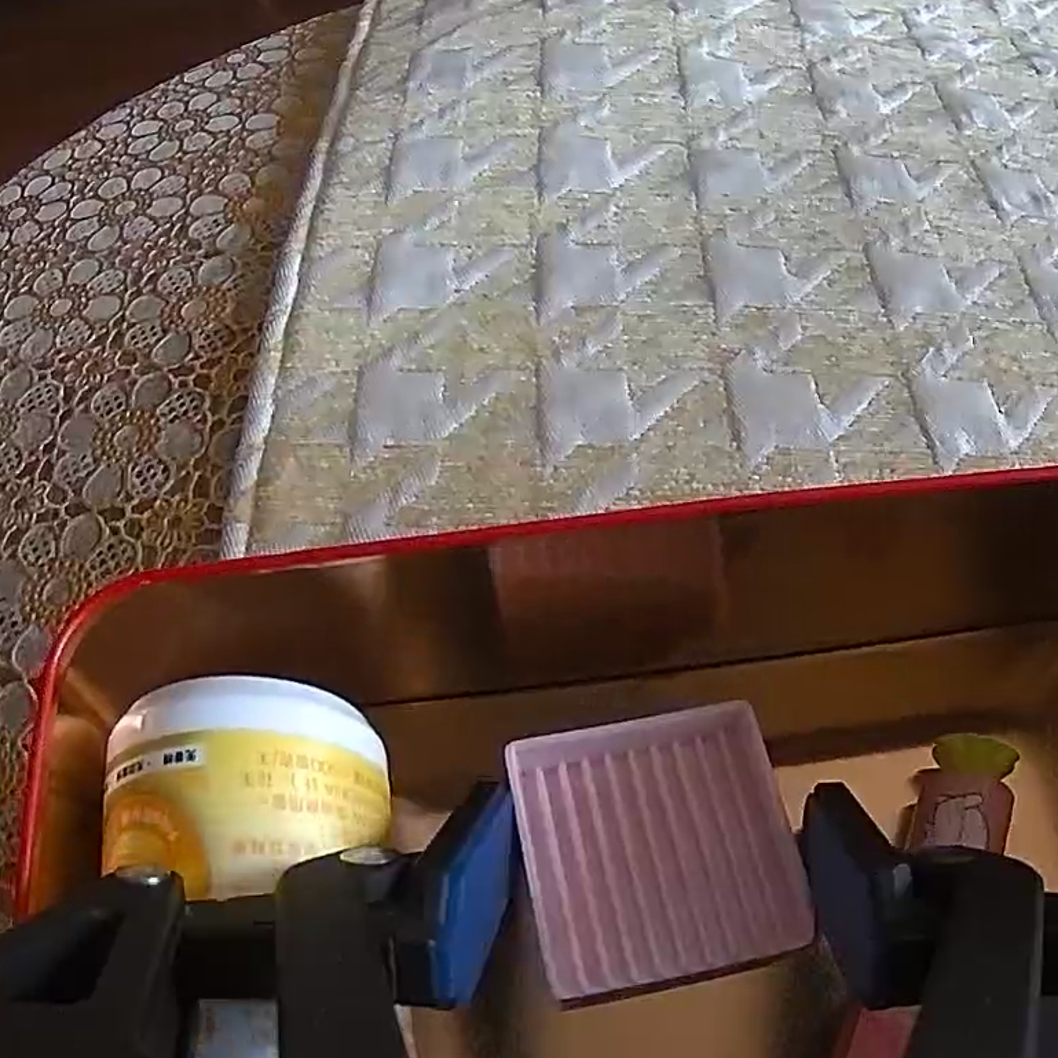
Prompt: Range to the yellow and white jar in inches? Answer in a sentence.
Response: The yellow and white jar has a depth from the camera of 5.0 in.

